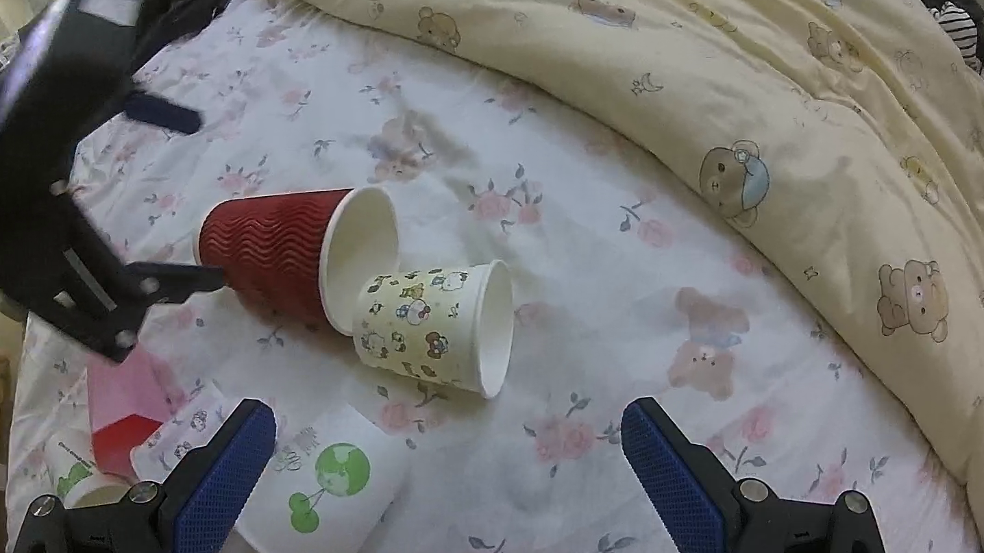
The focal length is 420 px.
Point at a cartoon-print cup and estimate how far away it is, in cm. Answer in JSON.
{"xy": [434, 323], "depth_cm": 19.3}
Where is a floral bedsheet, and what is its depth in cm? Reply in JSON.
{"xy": [601, 347], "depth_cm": 22.1}
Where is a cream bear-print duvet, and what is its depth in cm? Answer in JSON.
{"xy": [704, 31], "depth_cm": 26.5}
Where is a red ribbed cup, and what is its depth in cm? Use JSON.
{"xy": [279, 254], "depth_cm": 21.3}
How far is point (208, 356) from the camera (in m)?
0.26
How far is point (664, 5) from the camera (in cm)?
27.9
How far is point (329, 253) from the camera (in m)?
0.20
